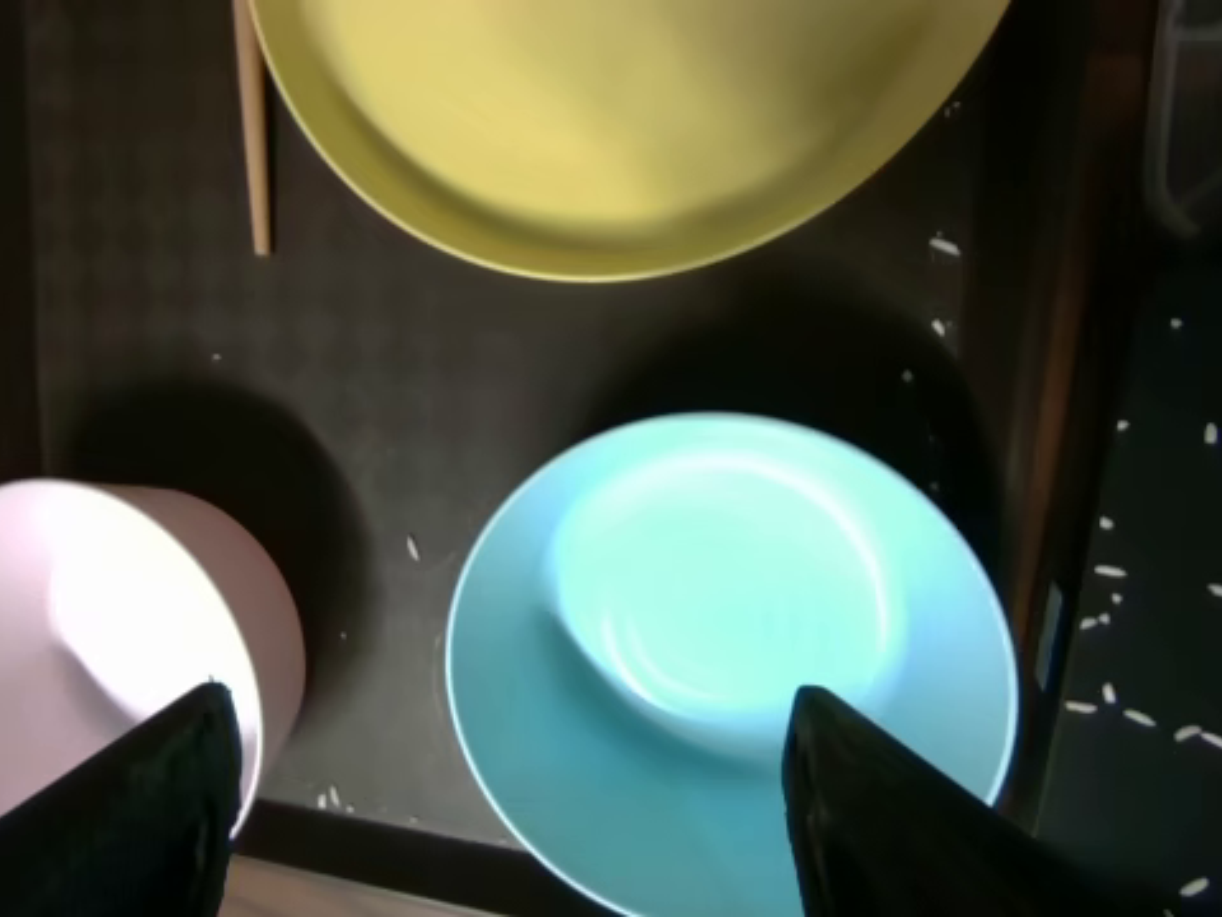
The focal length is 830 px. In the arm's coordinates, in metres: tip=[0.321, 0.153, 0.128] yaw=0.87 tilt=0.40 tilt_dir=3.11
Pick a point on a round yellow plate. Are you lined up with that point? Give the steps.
Round yellow plate: at (586, 138)
Going straight down, the gripper lands at: (630, 531)
Error right in the picture ≈ -0.013 m
Error up in the picture ≈ 0.101 m
Picture right, in the arm's axes = (cos(yaw), sin(yaw)) = (cos(0.87), sin(0.87)) = (0.645, 0.764)
Picture up, in the arm's axes = (-sin(yaw), cos(yaw)) = (-0.764, 0.645)
Move = error right * picture right + error up * picture up = -0.013 * (0.645, 0.764) + 0.101 * (-0.764, 0.645) = (-0.086, 0.055) m
Goal = tip + move = (0.321, 0.153) + (-0.086, 0.055) = (0.235, 0.208) m
Distance to move = sqrt((-0.086)^2 + 0.055^2) = 0.102 m
Lined up (within 0.02 m)? 0.102 >= 0.02, so no
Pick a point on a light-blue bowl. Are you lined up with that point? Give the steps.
Light-blue bowl: at (716, 564)
Going straight down, the gripper lands at: (630, 531)
Error right in the picture ≈ 0.023 m
Error up in the picture ≈ -0.008 m
Picture right, in the arm's axes = (cos(yaw), sin(yaw)) = (cos(0.87), sin(0.87)) = (0.645, 0.764)
Picture up, in the arm's axes = (-sin(yaw), cos(yaw)) = (-0.764, 0.645)
Move = error right * picture right + error up * picture up = 0.023 * (0.645, 0.764) + (-0.008) * (-0.764, 0.645) = (0.021, 0.012) m
Goal = tip + move = (0.321, 0.153) + (0.021, 0.012) = (0.342, 0.165) m
Distance to move = sqrt(0.021^2 + 0.012^2) = 0.024 m
Lined up (within 0.02 m)? 0.024 >= 0.02, so no
